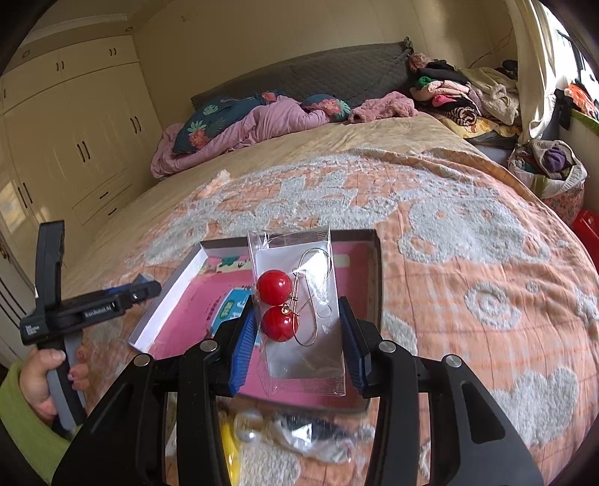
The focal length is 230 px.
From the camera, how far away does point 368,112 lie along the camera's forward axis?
3.695ft

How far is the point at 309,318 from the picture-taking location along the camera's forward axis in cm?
10.3

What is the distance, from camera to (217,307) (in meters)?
0.30

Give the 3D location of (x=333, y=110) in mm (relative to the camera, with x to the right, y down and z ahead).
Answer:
(227, -850, 1254)

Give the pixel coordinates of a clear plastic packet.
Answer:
(300, 299)

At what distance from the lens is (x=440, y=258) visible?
0.858ft

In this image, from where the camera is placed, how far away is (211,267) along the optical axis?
383 millimetres

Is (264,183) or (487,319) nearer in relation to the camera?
(487,319)

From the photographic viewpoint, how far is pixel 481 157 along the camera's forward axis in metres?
0.41

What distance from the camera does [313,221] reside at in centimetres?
41.2

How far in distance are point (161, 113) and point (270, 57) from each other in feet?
5.08

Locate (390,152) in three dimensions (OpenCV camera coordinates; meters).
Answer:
(0.261, -0.261, 0.570)

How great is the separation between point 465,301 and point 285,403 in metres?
0.21

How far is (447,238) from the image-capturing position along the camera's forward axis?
0.29m

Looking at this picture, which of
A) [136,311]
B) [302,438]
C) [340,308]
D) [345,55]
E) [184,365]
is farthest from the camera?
[345,55]

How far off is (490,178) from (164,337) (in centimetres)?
69.9

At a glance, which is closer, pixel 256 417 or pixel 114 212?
pixel 256 417

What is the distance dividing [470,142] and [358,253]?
1362 mm
